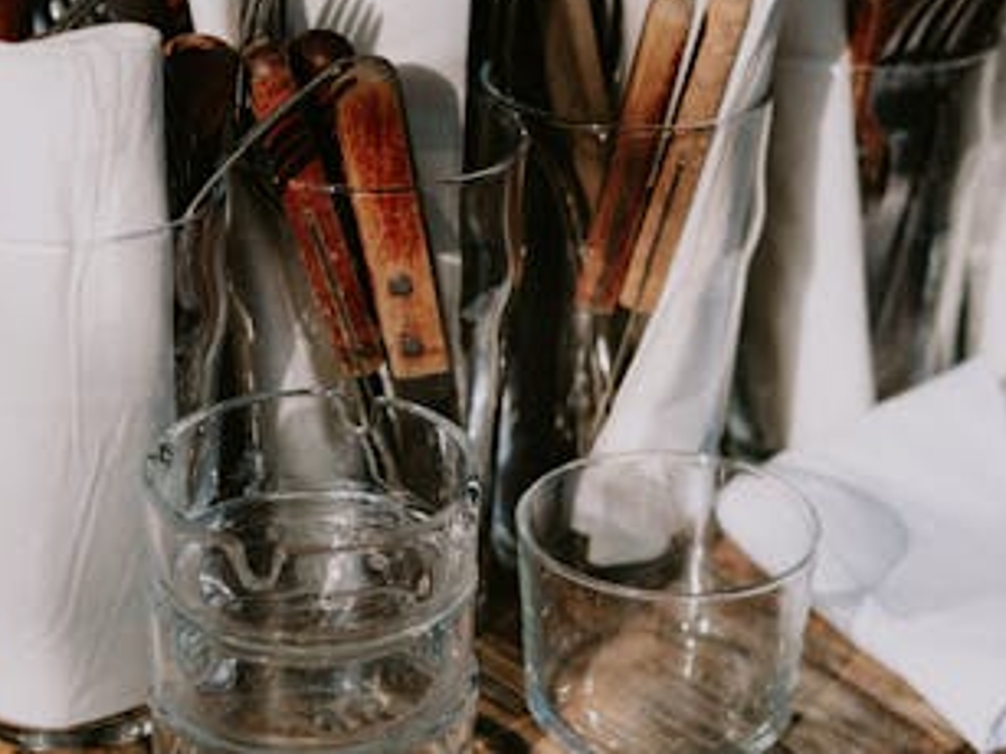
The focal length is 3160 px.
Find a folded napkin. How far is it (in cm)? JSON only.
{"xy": [34, 336], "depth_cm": 81.2}
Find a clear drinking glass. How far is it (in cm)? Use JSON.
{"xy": [54, 454], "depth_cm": 82.8}
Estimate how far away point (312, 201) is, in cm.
84.1
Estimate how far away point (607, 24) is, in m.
0.931
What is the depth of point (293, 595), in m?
0.847
